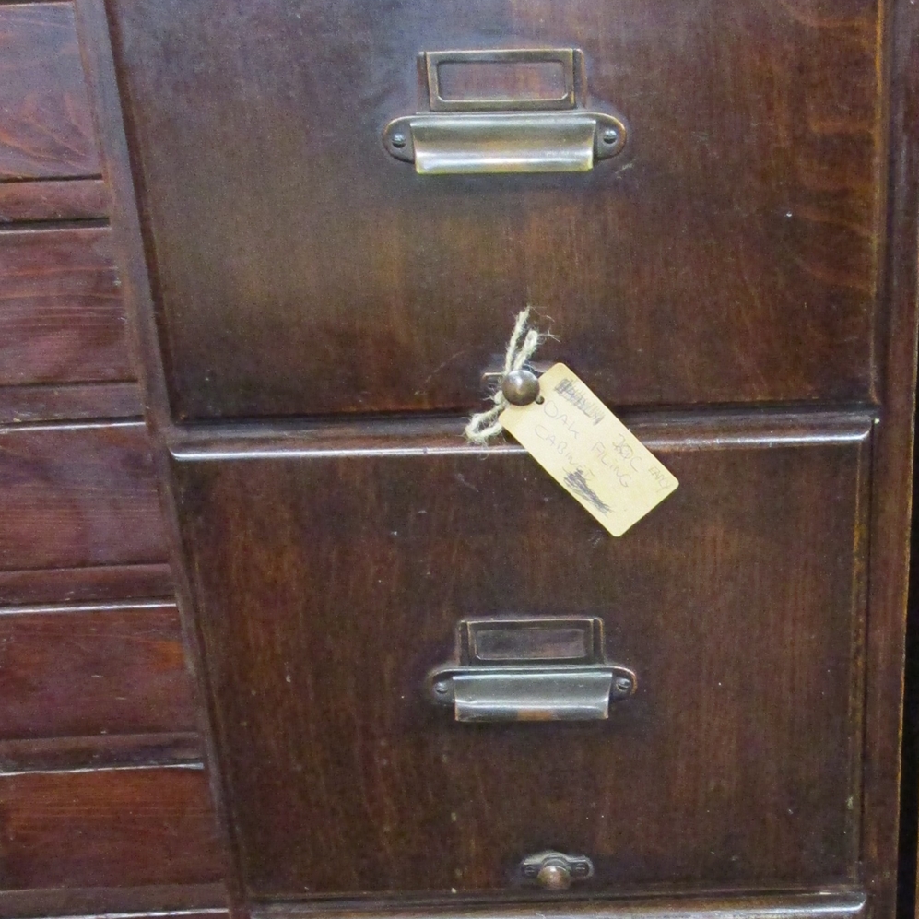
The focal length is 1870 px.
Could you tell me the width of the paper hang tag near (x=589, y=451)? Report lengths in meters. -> 0.050 m.
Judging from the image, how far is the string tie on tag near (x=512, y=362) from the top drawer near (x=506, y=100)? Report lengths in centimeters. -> 14.1 cm.
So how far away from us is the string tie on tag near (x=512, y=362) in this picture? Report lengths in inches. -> 40.9 in.
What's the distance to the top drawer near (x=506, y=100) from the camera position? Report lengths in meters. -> 0.992 m.
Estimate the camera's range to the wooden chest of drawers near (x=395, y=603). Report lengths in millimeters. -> 1101 mm.
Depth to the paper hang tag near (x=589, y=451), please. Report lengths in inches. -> 41.4 in.
